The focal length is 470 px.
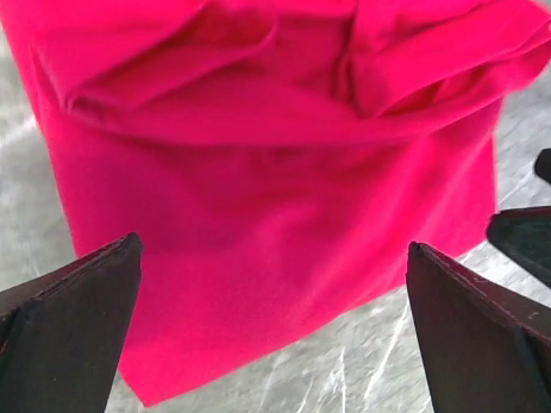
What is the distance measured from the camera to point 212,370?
0.710 ft

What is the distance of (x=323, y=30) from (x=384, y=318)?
7.07 inches

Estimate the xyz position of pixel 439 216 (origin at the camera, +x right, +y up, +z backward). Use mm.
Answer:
(90, -5, -252)

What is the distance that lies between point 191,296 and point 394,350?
16.7 centimetres

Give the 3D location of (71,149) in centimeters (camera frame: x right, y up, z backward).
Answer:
(-7.1, 2.0, -16.5)

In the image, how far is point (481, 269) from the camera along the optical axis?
1.049 feet

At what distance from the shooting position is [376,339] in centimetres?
29.5

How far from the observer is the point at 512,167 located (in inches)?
11.84

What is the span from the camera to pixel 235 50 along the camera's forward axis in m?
0.170

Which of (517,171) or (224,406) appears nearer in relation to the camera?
(224,406)

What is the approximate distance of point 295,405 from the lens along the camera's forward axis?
0.282m

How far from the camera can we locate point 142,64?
6.27 inches

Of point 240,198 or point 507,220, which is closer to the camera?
point 507,220

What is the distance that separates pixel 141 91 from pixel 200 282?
82 mm

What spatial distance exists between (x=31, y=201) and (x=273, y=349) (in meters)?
0.126

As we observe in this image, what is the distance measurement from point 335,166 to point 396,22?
0.071m

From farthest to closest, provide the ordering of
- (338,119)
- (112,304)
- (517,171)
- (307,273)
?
(517,171), (307,273), (338,119), (112,304)

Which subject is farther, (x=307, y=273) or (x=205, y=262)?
(x=307, y=273)

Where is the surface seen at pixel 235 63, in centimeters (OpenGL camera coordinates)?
(-1.6, 5.5, -17.9)

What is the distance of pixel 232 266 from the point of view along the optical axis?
0.658 feet

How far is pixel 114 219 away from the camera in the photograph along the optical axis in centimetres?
17.7

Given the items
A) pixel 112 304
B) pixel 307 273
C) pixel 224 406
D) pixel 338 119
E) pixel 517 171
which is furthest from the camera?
pixel 517 171

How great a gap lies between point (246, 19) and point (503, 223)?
0.386 feet
